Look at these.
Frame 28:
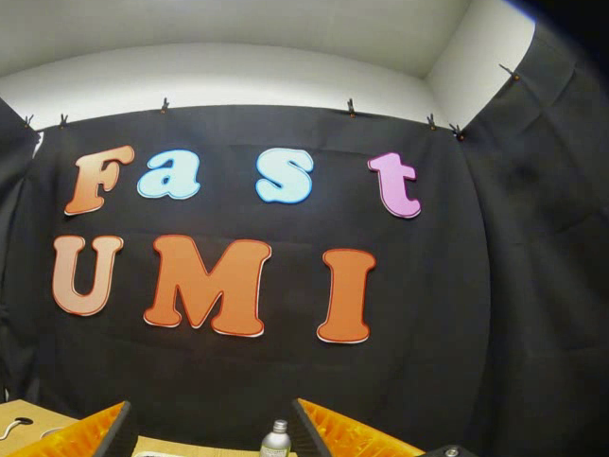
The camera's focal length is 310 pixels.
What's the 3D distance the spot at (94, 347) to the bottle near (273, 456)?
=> Approximately 0.716 meters
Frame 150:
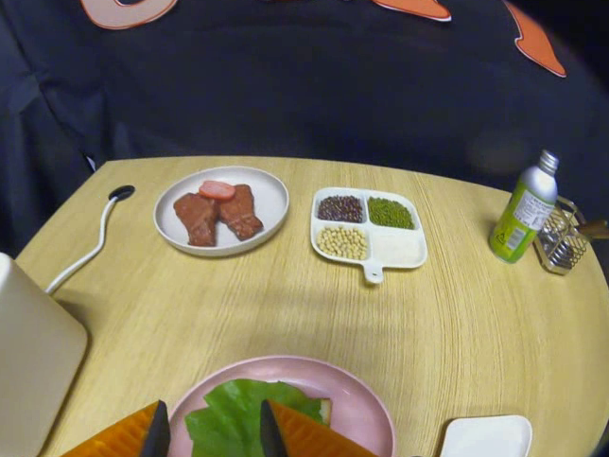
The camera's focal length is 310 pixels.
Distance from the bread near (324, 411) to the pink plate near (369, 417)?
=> Approximately 0.043 meters
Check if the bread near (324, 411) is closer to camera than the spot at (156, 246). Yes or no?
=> Yes
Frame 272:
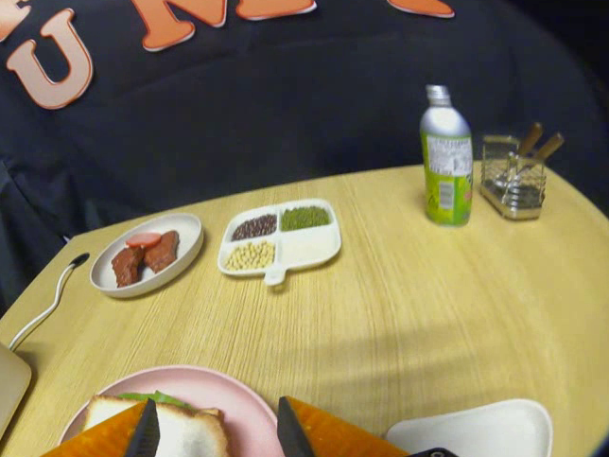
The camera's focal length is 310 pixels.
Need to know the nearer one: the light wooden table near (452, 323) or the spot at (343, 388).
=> The spot at (343, 388)
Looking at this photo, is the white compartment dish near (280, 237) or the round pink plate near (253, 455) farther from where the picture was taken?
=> The white compartment dish
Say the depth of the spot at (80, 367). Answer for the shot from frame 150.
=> Approximately 0.251 meters
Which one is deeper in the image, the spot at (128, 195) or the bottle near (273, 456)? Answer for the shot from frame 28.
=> The spot at (128, 195)
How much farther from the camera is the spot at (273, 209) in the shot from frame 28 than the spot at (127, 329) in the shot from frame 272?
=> 0.700 meters
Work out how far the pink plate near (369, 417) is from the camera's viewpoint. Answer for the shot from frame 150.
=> Approximately 0.222 meters
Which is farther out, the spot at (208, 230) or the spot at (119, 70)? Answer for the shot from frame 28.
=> The spot at (119, 70)
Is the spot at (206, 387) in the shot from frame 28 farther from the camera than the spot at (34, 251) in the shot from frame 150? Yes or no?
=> Yes
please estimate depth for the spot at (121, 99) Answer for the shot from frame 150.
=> Approximately 0.693 meters
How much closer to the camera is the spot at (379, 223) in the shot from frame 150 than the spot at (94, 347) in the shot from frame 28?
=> 0.318 meters
